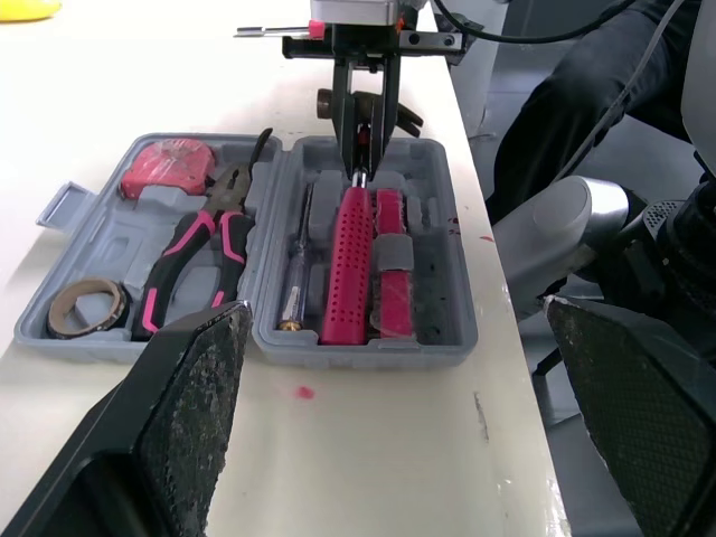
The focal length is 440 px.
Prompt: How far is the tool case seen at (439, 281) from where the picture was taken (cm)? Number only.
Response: 26.5

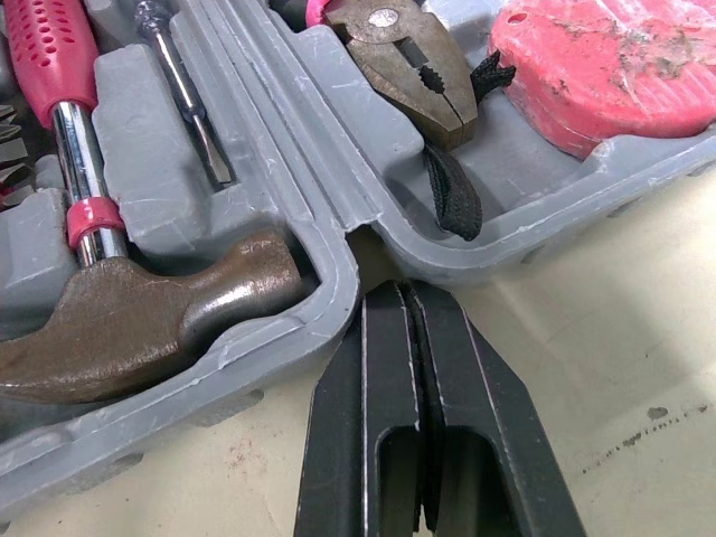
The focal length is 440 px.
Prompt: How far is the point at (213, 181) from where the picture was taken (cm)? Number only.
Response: 10.9

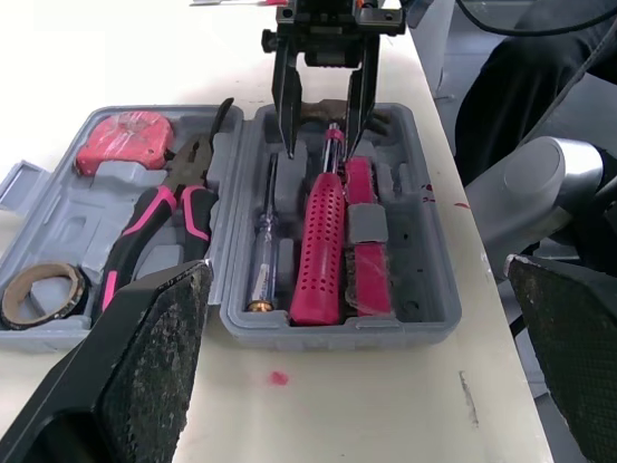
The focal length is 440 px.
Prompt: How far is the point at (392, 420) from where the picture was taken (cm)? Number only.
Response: 19.6

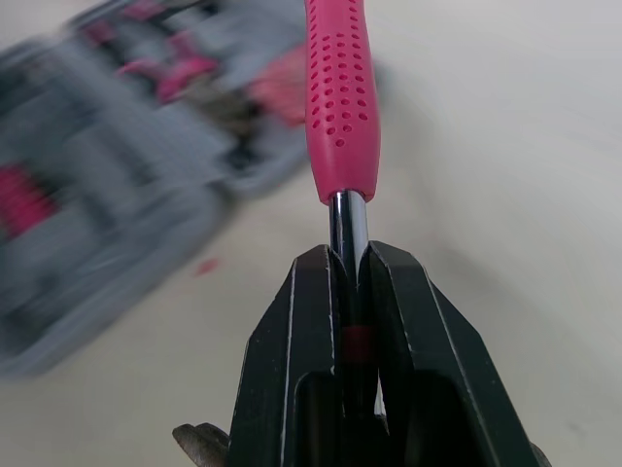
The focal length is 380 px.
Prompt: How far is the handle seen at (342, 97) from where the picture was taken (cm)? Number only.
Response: 10.9

